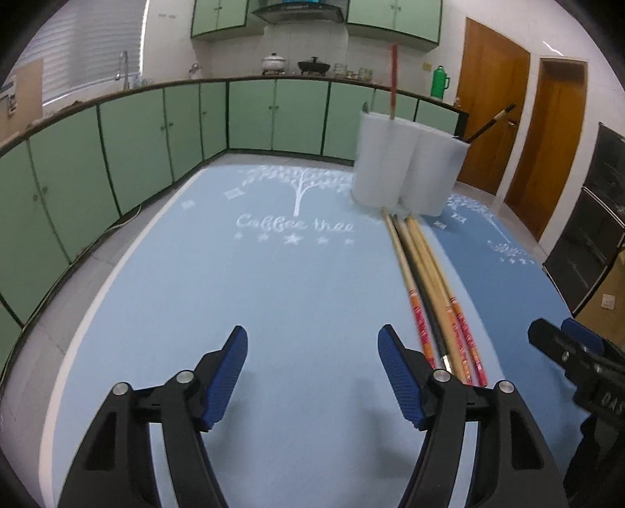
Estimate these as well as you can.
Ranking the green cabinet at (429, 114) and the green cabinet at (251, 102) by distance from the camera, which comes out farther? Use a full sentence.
Comparing the green cabinet at (251, 102) and the green cabinet at (429, 114), the more distant object is the green cabinet at (251, 102).
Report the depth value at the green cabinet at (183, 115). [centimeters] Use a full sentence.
The green cabinet at (183, 115) is at a depth of 127.2 centimetres.
